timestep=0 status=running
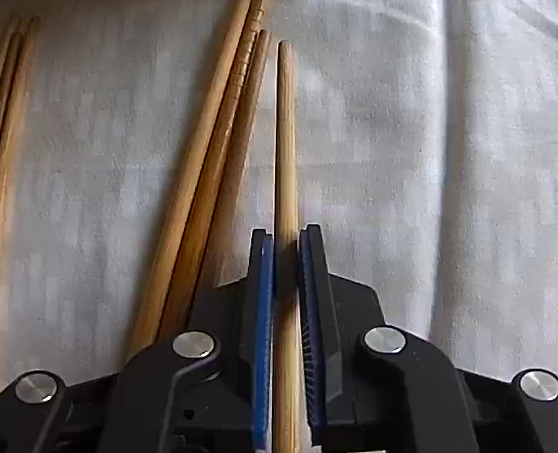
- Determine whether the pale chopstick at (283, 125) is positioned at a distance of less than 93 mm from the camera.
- Nope
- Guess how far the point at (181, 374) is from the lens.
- Approximately 73 mm
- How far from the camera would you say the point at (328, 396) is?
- Approximately 73 mm
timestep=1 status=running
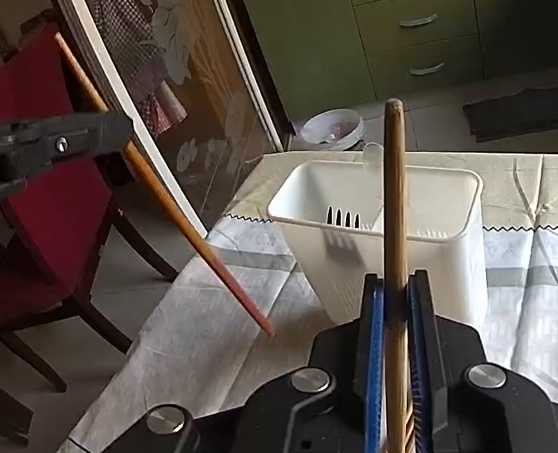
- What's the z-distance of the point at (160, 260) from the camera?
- Approximately 1633 mm
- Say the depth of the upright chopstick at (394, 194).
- Approximately 134 mm
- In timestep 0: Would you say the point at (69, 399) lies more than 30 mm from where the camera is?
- Yep
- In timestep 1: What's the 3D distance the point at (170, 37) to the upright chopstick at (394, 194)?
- Approximately 1177 mm
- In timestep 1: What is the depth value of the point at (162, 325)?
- Approximately 518 mm
